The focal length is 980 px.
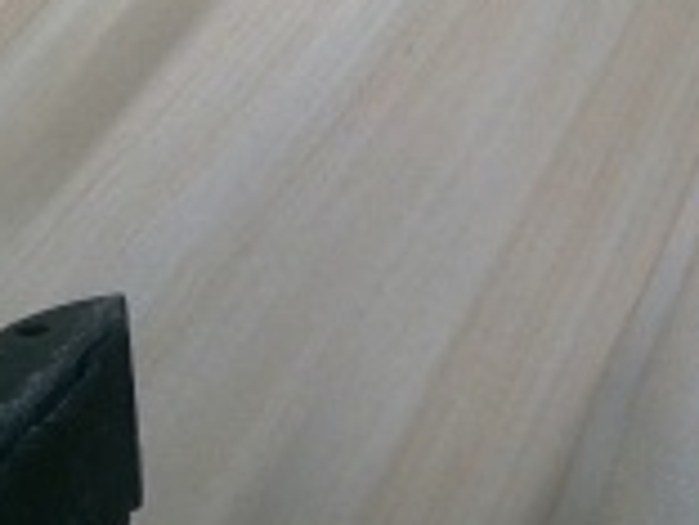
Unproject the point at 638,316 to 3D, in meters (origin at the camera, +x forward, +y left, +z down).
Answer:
(0.143, -0.043, 0.008)

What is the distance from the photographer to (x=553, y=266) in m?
0.145

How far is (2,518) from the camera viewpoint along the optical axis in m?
0.070

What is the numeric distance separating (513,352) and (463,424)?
0.043 feet

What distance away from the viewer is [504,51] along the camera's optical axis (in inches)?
6.34

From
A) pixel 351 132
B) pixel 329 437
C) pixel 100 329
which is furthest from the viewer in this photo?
pixel 351 132

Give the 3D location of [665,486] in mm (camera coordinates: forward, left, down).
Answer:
(132, -44, 31)

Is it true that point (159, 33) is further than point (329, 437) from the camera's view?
Yes

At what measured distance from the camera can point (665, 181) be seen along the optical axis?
0.152 meters

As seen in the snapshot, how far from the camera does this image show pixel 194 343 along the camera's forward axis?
13.8 cm

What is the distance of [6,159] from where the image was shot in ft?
0.489

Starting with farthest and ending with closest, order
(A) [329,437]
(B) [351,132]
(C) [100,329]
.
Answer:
(B) [351,132]
(A) [329,437]
(C) [100,329]

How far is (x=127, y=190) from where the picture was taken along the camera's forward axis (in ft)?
0.484

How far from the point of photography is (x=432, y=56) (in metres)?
0.160

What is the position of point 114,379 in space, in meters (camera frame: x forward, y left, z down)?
(0.091, 0.021, 0.011)

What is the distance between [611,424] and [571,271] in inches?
0.94

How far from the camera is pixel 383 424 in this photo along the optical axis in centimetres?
13.4

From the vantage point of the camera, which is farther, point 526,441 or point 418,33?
point 418,33

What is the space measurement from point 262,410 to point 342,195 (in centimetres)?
3.5

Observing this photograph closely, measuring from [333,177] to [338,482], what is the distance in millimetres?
47

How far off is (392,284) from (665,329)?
0.136 ft

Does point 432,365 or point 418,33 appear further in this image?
point 418,33
